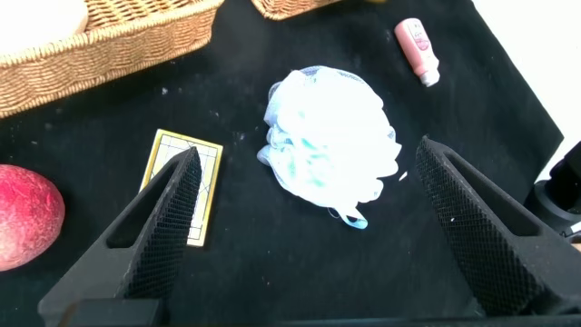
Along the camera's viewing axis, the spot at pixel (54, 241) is 211 millimetres out.
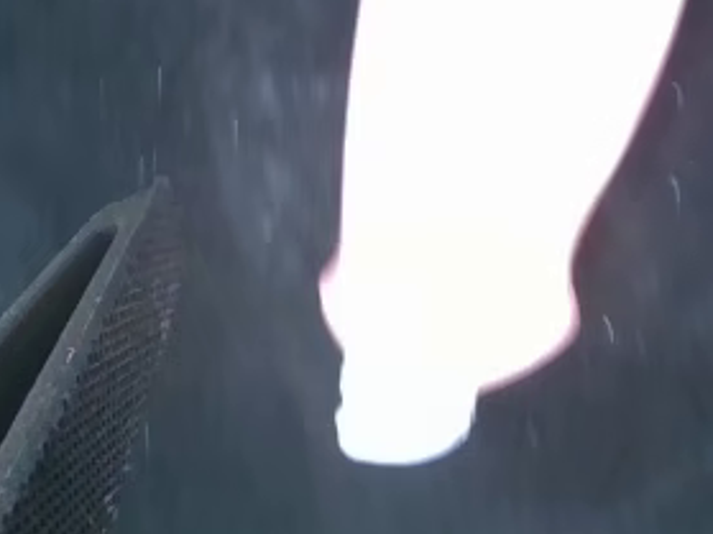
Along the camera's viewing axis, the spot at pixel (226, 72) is 166 millimetres out.
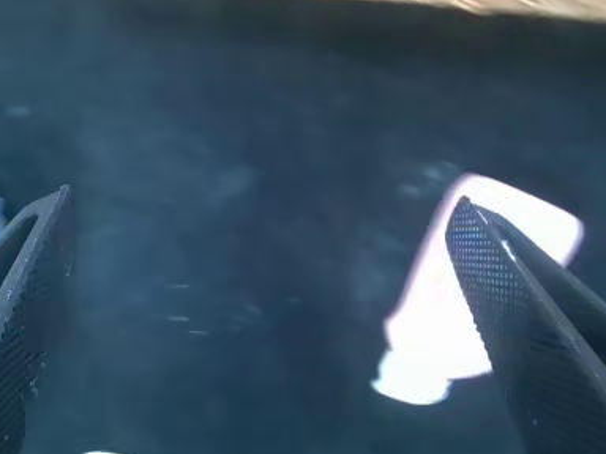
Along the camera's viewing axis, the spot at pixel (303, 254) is 269 millimetres out.
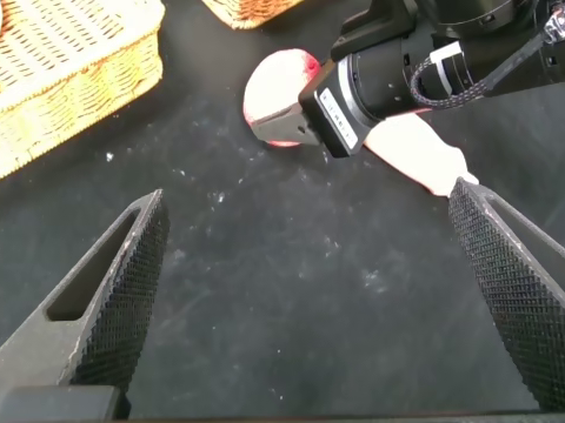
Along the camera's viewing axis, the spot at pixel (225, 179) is 312 millimetres out.
